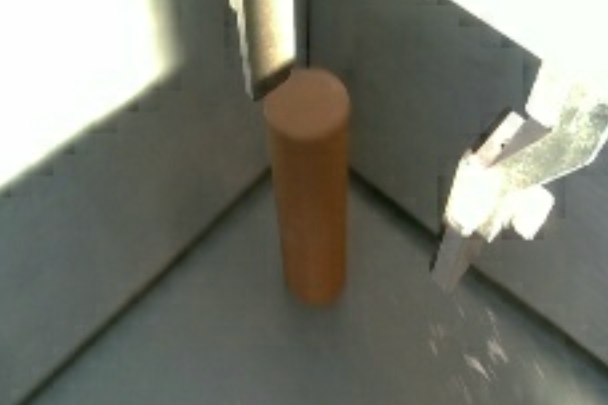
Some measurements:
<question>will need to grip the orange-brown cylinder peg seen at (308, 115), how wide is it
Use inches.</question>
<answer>1.4</answer>
